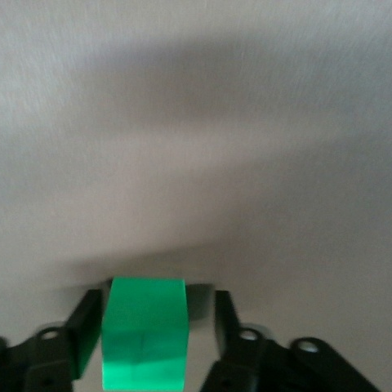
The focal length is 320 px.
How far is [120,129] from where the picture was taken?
126 mm

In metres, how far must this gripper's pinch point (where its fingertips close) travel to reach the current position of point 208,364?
0.039

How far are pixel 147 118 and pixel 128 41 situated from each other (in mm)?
29

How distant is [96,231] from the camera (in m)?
0.140

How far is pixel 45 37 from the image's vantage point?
11.3cm

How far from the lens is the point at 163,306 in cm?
13.3

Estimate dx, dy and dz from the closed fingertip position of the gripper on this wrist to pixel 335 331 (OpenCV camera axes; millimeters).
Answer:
(93, 7, 6)

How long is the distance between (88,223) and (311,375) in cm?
10.2

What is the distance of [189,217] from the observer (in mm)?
141

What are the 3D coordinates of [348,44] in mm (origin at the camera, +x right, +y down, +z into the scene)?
(57, -57, 123)

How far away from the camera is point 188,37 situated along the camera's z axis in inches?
4.62

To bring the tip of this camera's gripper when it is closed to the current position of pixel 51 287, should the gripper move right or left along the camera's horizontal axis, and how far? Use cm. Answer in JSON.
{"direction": "left", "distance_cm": 5.0}

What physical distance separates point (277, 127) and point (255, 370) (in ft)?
0.292

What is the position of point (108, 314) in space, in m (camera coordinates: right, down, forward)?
(-0.036, 0.048, 0.126)

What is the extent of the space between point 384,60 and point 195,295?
0.128 meters

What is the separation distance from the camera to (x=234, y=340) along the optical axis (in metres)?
0.113

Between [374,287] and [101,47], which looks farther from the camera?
[374,287]

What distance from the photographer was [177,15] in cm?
11.5

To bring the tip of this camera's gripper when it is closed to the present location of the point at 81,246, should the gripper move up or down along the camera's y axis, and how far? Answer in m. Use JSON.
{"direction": "up", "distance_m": 0.041}

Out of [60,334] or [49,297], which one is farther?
[49,297]

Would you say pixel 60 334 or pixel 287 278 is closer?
pixel 60 334

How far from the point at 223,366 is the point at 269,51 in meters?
0.110

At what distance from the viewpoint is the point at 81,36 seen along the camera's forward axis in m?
0.114

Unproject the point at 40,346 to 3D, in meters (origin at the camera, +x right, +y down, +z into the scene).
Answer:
(-0.054, 0.052, 0.105)

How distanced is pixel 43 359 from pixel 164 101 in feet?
0.329
